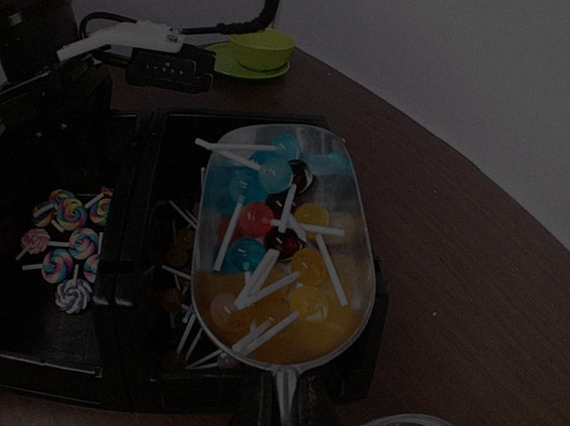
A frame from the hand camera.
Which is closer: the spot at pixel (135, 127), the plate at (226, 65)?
the spot at pixel (135, 127)
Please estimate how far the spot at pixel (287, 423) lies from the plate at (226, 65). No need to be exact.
0.54 m
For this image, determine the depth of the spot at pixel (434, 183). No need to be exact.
0.41 m
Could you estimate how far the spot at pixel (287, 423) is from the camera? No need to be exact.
0.07 m
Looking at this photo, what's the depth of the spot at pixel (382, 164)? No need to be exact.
0.41 m
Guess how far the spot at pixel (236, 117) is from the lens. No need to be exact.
0.22 m
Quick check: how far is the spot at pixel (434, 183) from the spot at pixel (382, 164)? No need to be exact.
0.08 m
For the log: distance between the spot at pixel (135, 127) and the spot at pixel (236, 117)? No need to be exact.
0.07 m
